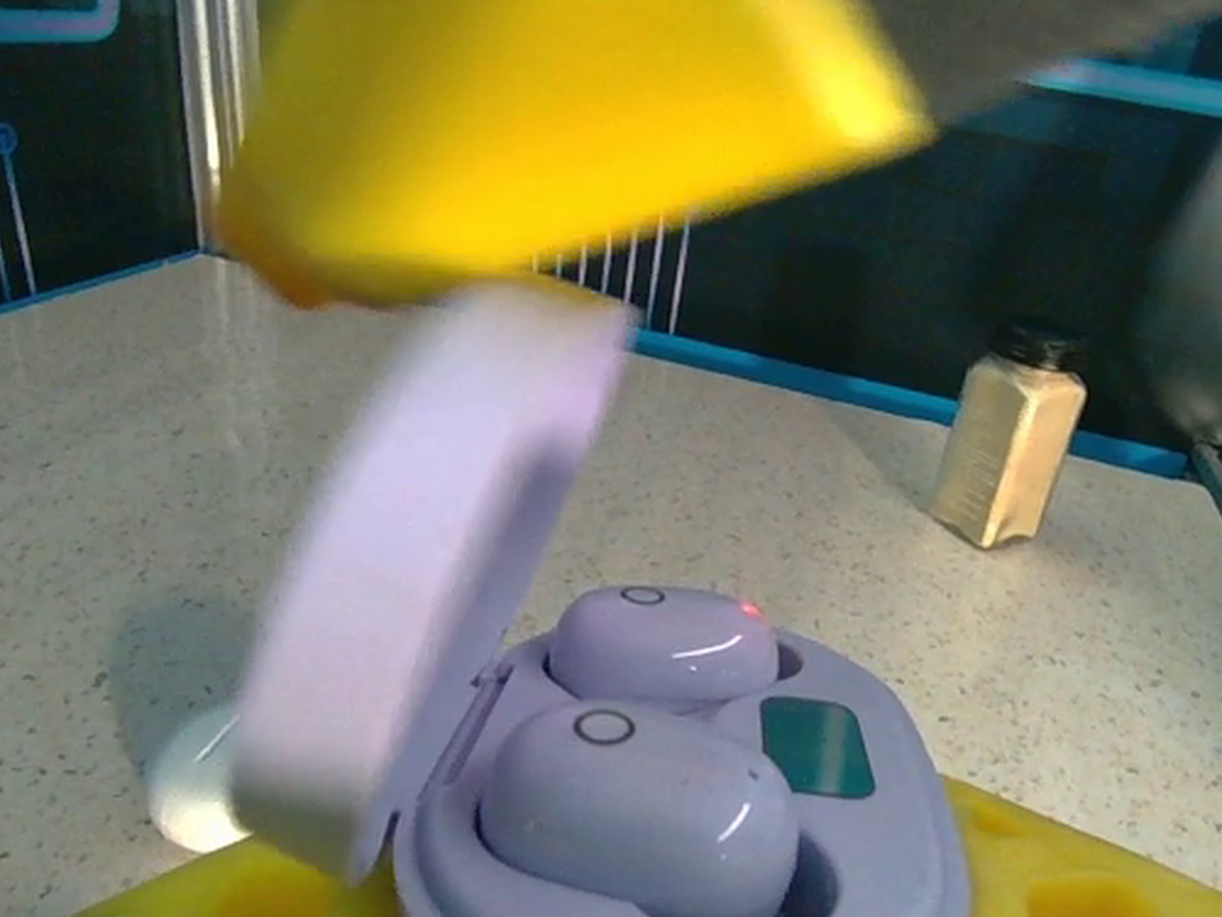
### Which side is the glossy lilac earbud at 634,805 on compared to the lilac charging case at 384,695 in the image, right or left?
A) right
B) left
A

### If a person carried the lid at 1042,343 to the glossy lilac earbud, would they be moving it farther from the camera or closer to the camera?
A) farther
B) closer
B

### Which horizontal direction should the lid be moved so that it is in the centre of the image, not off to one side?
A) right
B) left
B

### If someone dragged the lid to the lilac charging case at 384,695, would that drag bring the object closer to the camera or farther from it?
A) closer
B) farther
A

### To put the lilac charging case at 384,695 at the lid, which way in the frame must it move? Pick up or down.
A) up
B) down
A

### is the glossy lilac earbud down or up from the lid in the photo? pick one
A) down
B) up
A

